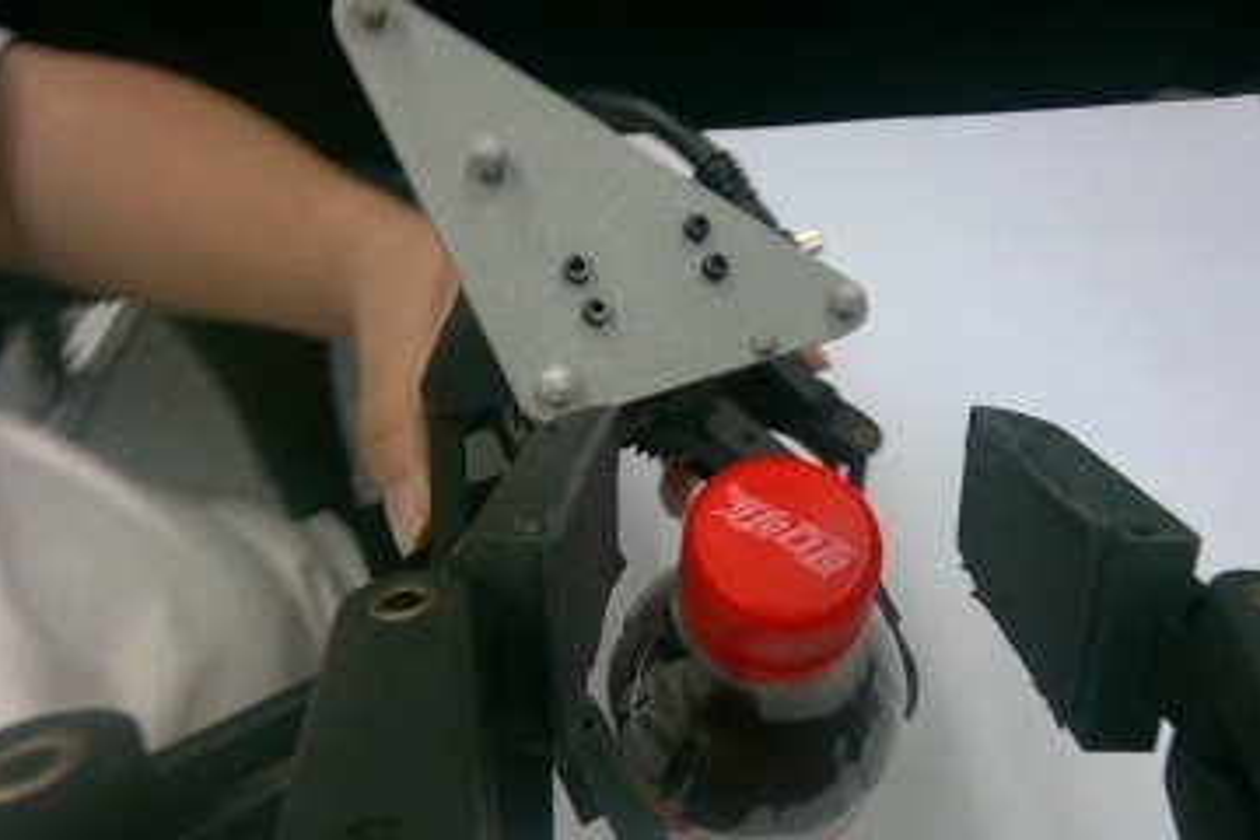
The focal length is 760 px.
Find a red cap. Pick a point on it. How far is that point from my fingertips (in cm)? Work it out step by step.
Where the fingertips would meet: pixel (783, 463), depth ≈ 11.2 cm
Red cap: pixel (778, 568), depth ≈ 11.3 cm
Ahead = object depth - fingertip depth = 11.3 - 11.2 = 0.1 cm
Right of the fingertips ≈ -0.1 cm
Down from the fingertips ≈ 1.6 cm
Total distance = √(ahead² + right² + down²) = √(0.1² + (-0.1)² + 1.6²) = 1.6 cm
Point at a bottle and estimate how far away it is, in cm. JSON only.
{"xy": [757, 670], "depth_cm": 11.8}
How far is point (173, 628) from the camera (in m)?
0.273
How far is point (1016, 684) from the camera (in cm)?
28.3
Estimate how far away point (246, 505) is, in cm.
40.2
